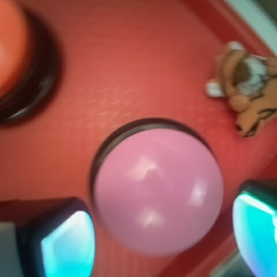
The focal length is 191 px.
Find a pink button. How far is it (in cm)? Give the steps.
Position in the image: (158, 190)
Edges: (121, 127), (193, 245)
Span in pixels = √((193 − 121)² + (245 − 127)²) = 138 px
Physical span ≈ 8.1 cm
Distance = focal length × physical span ÷ span in pixels = 191 × 8.1 ÷ 138 = 11.2 cm
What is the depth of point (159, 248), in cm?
10.3
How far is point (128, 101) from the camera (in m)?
0.14
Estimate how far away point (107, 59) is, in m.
0.13
